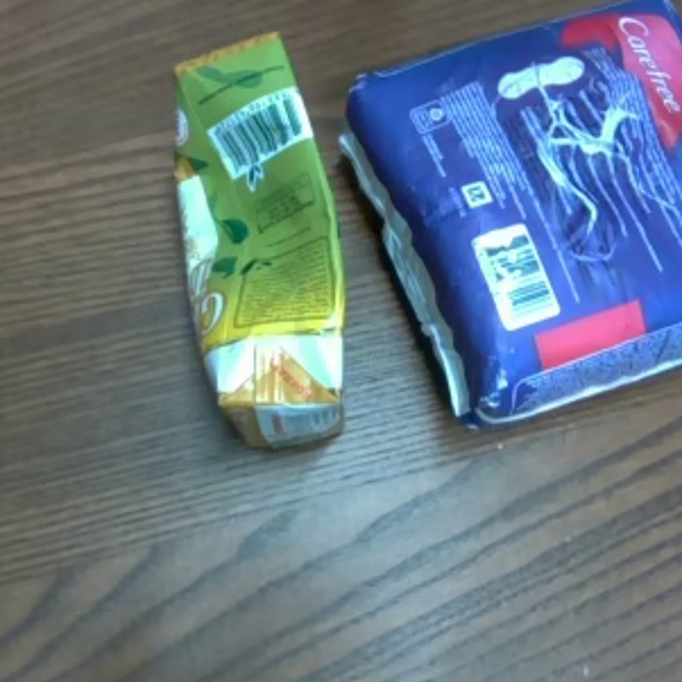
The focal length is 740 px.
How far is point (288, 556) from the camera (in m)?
0.26
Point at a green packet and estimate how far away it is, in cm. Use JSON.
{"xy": [257, 207], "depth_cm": 24.0}
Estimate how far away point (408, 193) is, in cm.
24.9
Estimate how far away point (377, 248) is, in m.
0.30
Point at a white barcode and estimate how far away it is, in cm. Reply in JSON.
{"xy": [508, 257], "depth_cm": 23.6}
